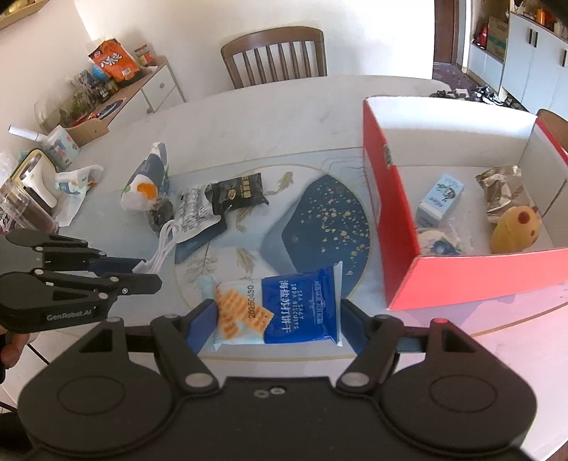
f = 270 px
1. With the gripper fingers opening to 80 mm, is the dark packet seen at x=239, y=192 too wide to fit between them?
no
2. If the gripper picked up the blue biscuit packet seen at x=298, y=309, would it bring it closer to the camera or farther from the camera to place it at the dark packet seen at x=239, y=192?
farther
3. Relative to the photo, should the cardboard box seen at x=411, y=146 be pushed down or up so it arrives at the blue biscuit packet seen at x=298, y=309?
down
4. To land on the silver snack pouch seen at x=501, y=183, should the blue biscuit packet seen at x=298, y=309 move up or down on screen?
up
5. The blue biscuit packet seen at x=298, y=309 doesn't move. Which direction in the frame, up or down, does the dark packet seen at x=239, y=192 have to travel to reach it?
down
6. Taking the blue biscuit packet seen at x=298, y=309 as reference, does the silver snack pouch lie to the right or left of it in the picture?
right
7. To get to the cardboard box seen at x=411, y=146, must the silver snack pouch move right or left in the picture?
left
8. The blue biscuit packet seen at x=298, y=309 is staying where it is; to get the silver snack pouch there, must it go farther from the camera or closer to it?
closer
